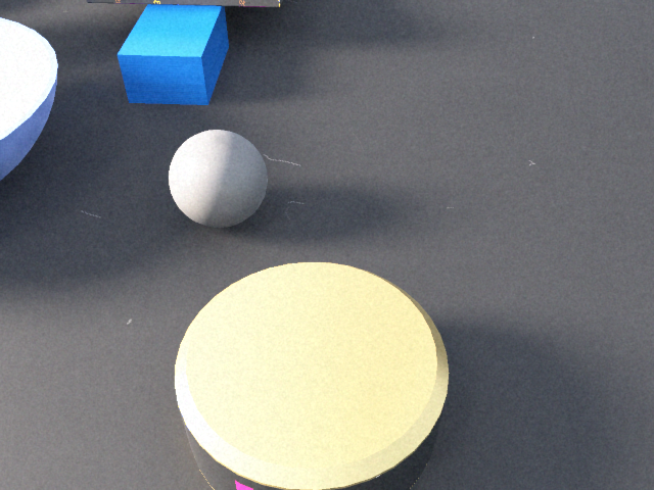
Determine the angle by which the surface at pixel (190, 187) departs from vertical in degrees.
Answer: Around 26°.
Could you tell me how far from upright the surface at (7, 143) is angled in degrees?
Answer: Around 19°.
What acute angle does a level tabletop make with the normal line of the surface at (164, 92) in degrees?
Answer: Around 0°.
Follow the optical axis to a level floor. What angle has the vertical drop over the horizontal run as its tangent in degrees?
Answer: Around 44°.
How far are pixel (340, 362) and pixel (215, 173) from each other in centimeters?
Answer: Around 10.5 cm.
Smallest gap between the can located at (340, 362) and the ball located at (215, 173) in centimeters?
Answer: Around 4.8 cm.
